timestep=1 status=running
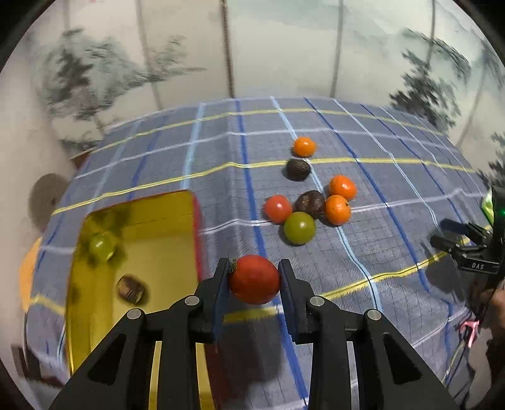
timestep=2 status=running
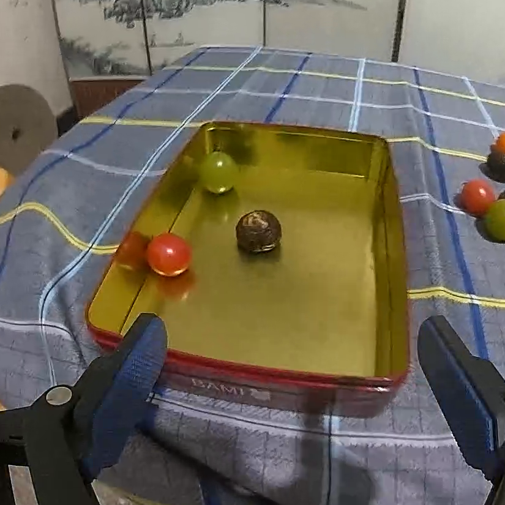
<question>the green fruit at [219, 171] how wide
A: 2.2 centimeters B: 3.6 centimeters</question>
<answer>B</answer>
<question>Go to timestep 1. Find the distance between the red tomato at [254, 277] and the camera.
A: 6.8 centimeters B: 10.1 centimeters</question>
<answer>B</answer>
